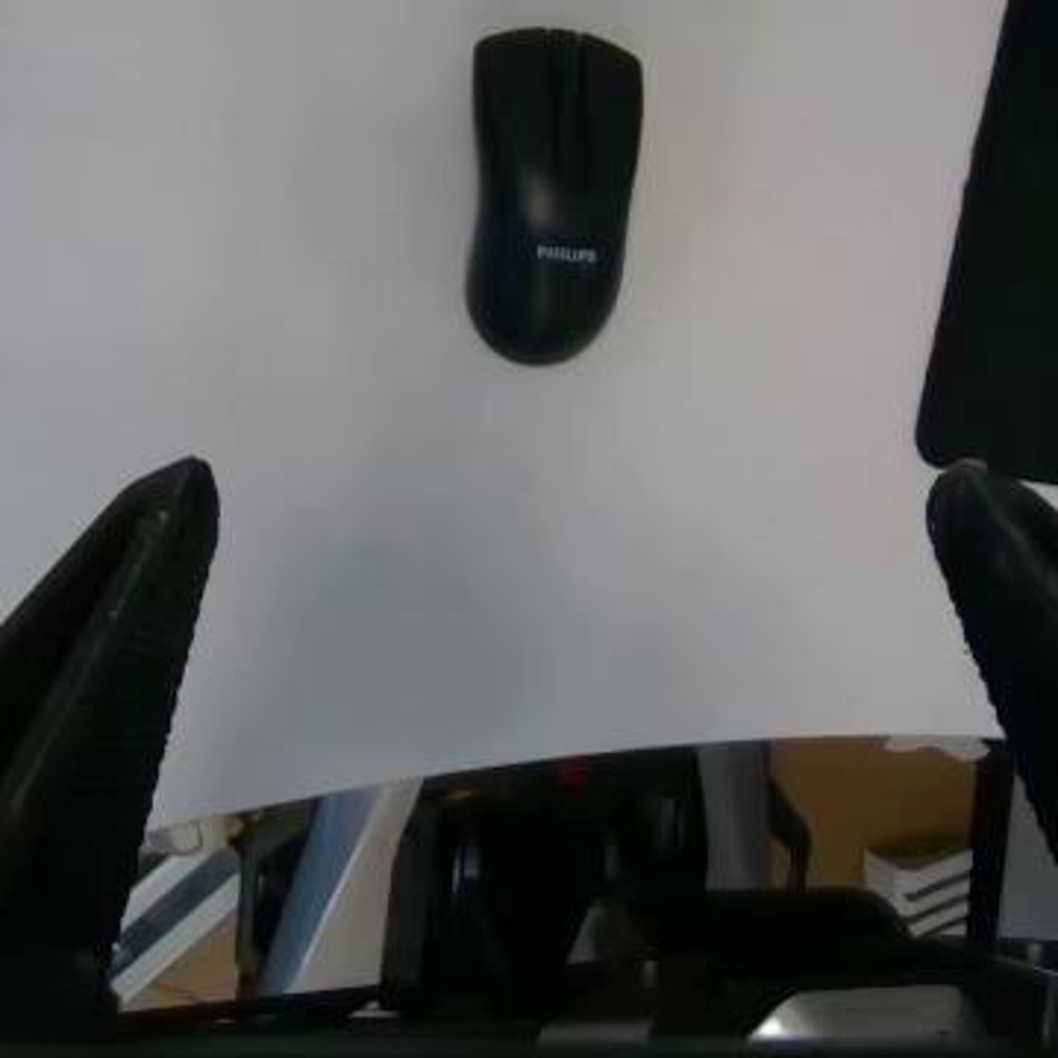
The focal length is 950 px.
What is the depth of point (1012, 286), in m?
0.391
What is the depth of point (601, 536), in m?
0.370
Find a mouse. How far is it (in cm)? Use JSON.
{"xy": [553, 77], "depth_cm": 30.8}
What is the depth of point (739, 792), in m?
0.410
